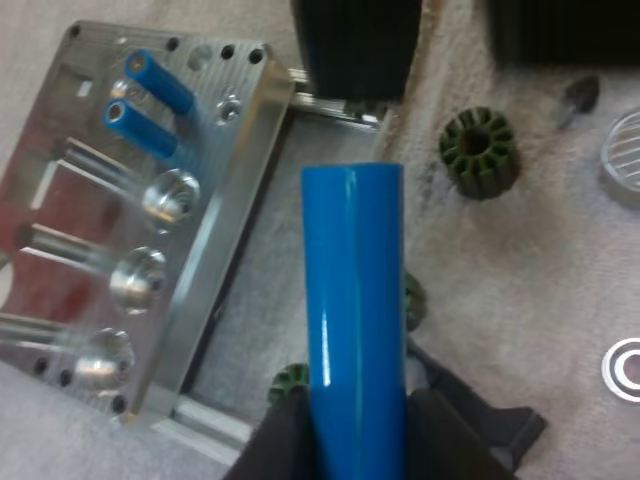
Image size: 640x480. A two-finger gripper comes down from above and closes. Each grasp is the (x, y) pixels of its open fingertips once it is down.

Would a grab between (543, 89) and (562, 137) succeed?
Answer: No

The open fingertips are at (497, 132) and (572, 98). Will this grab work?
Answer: No

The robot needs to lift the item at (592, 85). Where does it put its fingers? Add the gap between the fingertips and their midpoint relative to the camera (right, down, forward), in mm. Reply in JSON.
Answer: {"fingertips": [[546, 101], [620, 95]], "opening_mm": 38, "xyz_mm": [142, -86, 347]}

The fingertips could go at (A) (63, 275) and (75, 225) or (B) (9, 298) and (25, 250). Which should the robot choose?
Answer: A

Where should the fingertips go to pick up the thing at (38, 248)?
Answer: [[52, 279], [76, 219]]

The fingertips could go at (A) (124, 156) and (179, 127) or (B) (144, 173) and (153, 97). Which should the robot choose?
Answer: A

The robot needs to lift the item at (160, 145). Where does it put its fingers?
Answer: [[115, 141], [184, 127]]

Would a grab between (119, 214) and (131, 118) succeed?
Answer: No

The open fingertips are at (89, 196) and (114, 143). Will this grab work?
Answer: Yes

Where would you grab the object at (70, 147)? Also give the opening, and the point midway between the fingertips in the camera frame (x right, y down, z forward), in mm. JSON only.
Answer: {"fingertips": [[91, 216], [106, 122]], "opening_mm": 63, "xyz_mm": [-146, -52, 383]}

